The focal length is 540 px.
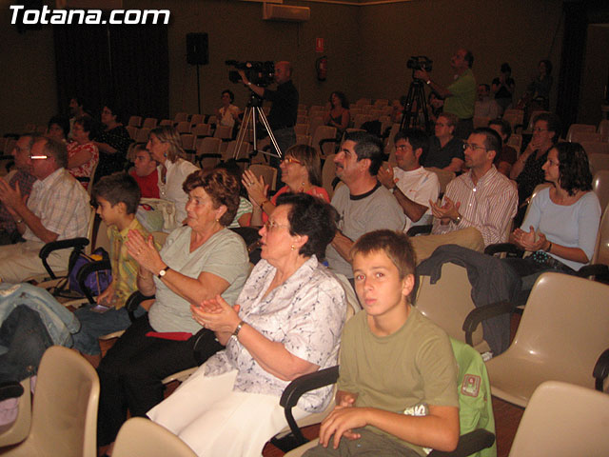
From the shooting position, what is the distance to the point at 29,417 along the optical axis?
2133 mm

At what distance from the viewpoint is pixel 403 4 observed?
14.6m

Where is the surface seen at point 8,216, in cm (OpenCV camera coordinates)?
(-221, -9, 400)

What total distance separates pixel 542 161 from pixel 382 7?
12.4m

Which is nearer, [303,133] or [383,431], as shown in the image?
[383,431]

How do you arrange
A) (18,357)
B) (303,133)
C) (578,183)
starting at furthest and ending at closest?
(303,133) → (578,183) → (18,357)

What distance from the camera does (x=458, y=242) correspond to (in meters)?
2.86

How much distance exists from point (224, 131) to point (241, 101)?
19.6 feet

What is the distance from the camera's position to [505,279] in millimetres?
2594

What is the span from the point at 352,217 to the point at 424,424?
1692 millimetres

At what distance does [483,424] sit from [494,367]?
2.80 ft

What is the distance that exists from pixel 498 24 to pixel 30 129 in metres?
10.3

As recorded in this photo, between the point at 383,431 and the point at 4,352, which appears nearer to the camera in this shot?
the point at 383,431

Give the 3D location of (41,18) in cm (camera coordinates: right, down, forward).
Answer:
(-556, -444, 1134)

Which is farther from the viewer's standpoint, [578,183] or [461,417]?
[578,183]

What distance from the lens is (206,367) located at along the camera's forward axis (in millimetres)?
2107

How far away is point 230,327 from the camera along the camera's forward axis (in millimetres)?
1786

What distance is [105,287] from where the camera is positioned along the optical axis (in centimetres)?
312

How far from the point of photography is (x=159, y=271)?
225 centimetres

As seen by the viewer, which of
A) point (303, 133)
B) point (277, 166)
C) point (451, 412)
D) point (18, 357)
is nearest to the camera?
point (451, 412)

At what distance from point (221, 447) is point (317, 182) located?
216 cm

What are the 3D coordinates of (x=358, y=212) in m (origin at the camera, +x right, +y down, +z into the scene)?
(0.31, -0.09, 3.05)

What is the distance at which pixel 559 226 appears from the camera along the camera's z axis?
3.15 metres
